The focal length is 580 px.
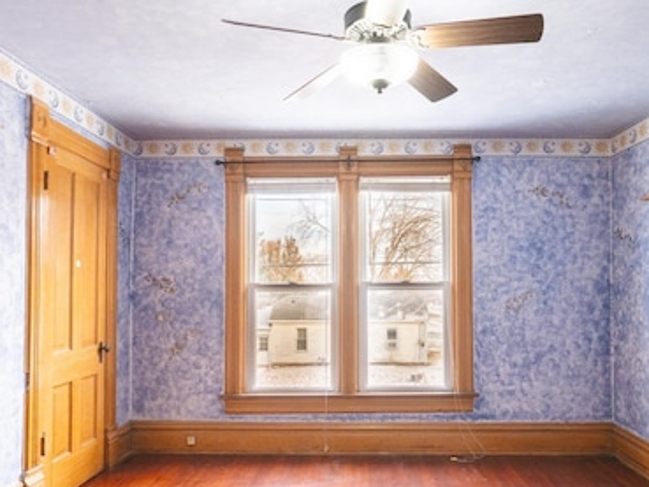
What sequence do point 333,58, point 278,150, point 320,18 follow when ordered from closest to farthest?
point 320,18, point 333,58, point 278,150

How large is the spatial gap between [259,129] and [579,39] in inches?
93.5

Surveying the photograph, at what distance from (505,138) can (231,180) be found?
7.24ft

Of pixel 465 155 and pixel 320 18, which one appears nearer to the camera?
pixel 320 18

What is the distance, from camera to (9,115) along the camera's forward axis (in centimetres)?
327

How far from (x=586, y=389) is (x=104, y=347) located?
3.68m

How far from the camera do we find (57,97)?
3.72 meters

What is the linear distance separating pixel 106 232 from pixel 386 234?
6.92 ft

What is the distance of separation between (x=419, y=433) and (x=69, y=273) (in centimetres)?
278

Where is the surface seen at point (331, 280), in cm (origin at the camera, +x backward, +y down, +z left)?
(-467, 31, -6)

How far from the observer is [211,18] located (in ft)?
8.76

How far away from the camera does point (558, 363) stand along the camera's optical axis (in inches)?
175

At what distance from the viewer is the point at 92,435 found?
406cm

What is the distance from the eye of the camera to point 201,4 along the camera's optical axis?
2550 millimetres

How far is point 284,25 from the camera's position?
2.70m

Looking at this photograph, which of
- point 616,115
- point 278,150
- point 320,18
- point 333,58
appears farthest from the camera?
point 278,150

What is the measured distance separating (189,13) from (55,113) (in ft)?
5.00

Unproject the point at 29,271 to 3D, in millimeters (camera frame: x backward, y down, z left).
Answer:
(-3405, 171, 1670)

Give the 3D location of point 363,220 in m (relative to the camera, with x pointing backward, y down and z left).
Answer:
(-4.70, -0.17, -0.32)

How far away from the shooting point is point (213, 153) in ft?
15.7

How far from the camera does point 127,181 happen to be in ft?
15.4

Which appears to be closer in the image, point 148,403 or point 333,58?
point 333,58

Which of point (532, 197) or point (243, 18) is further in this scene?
point (532, 197)
